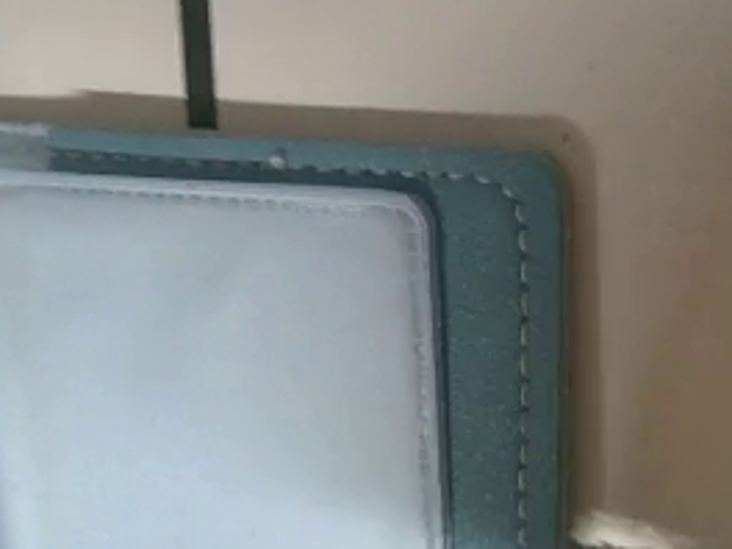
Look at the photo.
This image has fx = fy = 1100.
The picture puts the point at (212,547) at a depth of 12.8 centimeters.
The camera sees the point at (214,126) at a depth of 11.5 centimeters.
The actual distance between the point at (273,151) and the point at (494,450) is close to 3.7 centimeters.
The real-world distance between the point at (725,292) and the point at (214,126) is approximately 5.4 centimeters.
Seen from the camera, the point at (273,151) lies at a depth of 11.1 centimeters.
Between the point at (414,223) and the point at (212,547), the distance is 4.9 centimeters.
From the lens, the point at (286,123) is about 11.1 centimeters away.
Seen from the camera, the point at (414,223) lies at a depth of 10.4 centimeters.
